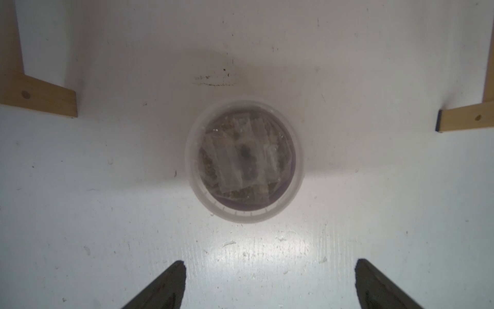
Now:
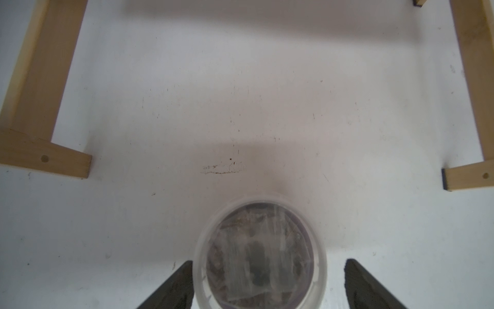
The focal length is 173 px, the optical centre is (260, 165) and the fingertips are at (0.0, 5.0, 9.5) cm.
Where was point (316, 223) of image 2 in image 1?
[307, 139]
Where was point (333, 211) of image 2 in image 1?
[325, 132]
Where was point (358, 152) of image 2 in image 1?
[359, 77]
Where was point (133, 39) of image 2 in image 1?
out of view
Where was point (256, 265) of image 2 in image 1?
[243, 164]
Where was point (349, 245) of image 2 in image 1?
[336, 163]
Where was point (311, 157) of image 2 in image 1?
[309, 75]
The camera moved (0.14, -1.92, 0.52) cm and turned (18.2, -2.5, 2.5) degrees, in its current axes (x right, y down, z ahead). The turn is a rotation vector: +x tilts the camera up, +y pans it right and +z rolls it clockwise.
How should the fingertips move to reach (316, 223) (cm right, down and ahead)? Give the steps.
In image 1: (307, 139)
Lens distortion: small, but non-square pixels can throw off triangulation
Depth ≈ 14.8 cm
Right of the camera ≈ 4.7 cm
Down from the camera ≈ 4.6 cm
From the fingertips = (right, down, depth) - fingertips = (4.7, 4.6, 14.8) - (0.0, 5.0, 9.5) = (4.7, -0.4, 5.3) cm
Would the fingertips close on that exact spot? no
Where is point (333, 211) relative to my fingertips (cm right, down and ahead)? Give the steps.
In image 1: (325, 132)
Lens distortion: small, but non-square pixels can throw off triangulation
Depth ≈ 15.1 cm
Right of the camera ≈ 6.2 cm
Down from the camera ≈ 3.7 cm
From the fingertips = (right, down, depth) - fingertips = (6.2, 3.7, 15.1) - (0.0, 5.0, 9.5) = (6.2, -1.3, 5.6) cm
Would the fingertips close on that exact spot? no
